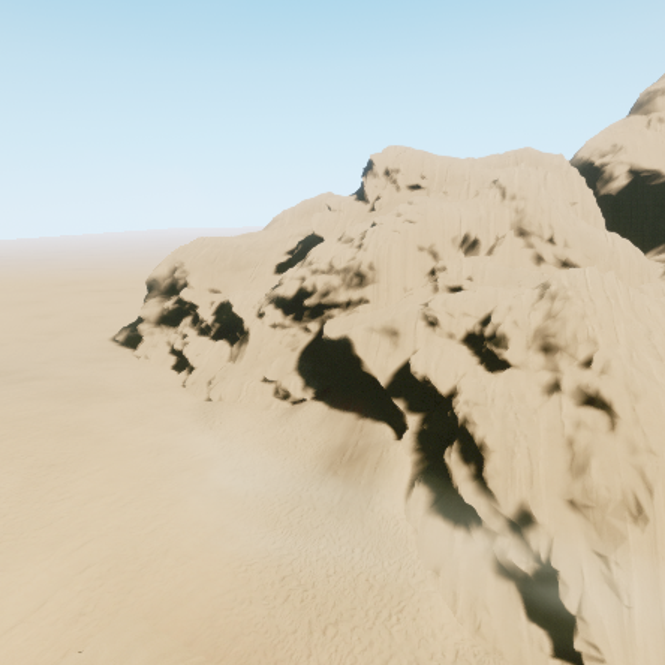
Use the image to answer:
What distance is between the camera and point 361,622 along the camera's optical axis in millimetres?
22418

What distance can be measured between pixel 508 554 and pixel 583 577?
3.38m

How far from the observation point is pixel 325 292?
48.5m

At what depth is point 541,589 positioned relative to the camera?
22010 mm

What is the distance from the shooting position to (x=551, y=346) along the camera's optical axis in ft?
99.9

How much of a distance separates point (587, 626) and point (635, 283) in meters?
36.7

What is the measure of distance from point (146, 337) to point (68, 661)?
57.9 m

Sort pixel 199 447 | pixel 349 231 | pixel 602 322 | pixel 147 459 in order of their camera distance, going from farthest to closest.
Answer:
1. pixel 349 231
2. pixel 199 447
3. pixel 147 459
4. pixel 602 322

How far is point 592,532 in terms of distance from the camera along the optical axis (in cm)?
2203

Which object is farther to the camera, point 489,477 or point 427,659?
point 489,477

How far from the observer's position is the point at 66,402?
40.6 meters

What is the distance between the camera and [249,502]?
30.5m

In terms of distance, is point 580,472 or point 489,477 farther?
point 489,477

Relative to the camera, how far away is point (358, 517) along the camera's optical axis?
28.3 metres

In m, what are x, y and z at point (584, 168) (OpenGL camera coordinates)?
(35.09, 23.09, -65.46)

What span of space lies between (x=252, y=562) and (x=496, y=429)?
14414mm

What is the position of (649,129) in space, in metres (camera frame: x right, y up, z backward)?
(42.91, 27.74, -63.34)

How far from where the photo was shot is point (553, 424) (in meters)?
26.1

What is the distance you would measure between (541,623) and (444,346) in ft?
60.7

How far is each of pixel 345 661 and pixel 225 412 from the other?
2490 cm

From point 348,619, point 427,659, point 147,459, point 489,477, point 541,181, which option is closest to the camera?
point 427,659

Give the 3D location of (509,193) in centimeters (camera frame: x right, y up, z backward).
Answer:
(1903, 1508, -5060)

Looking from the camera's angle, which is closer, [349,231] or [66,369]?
[349,231]
